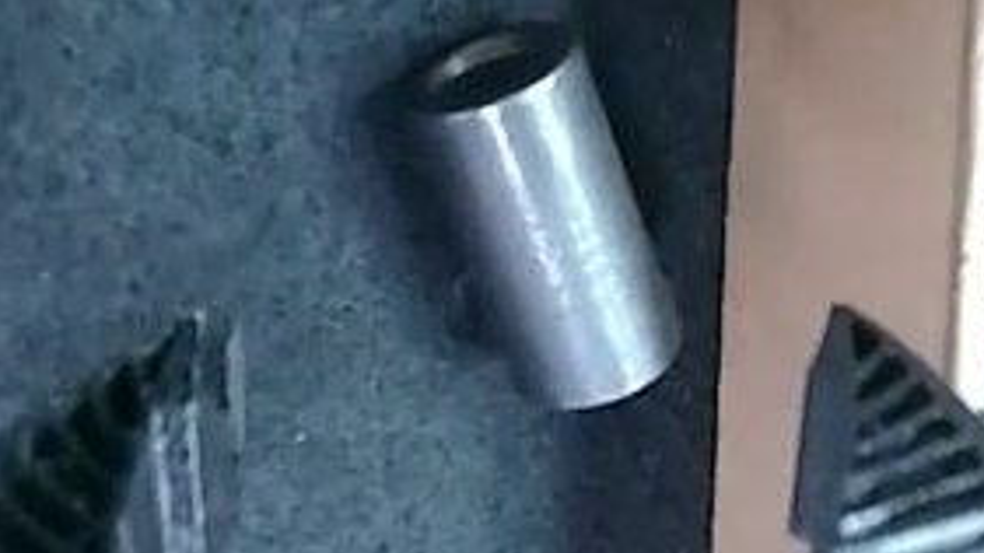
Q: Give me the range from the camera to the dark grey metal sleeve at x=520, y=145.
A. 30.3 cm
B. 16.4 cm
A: B
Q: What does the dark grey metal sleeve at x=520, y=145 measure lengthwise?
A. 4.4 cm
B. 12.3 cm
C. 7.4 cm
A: A
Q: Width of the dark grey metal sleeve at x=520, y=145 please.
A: 1.9 cm
